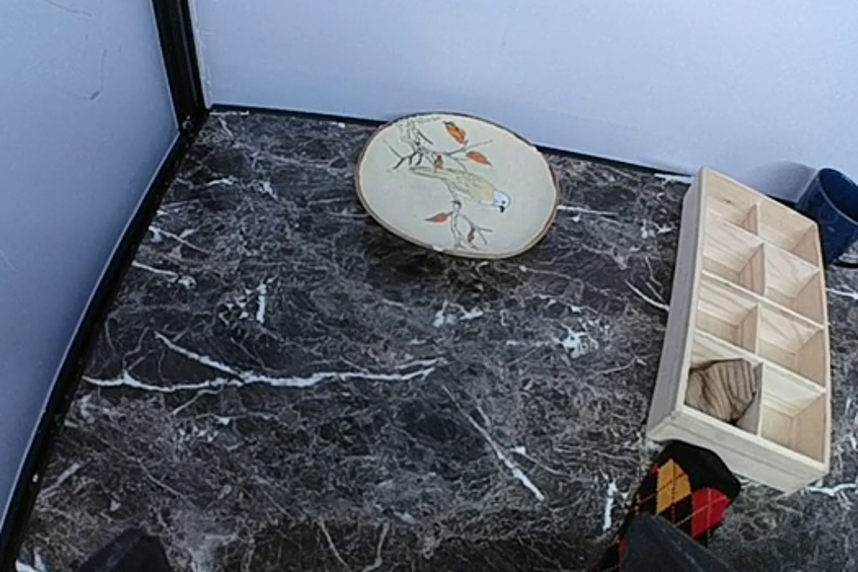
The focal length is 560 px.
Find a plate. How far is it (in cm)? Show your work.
Pixel: (453, 182)
Opposite edges: (361, 152), (552, 216)
Size in pixels = sqrt((552 - 361)^2 + (216 - 152)^2) = 201 px
Real size ≈ 19.5 cm
Depth = focal length * real size / size in pixels = 560 * 19.5 / 201 = 54.3 cm
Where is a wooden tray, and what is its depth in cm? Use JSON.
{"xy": [747, 303], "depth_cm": 44.8}
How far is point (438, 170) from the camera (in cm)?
56.0
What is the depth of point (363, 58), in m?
0.581
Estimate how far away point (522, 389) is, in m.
0.427
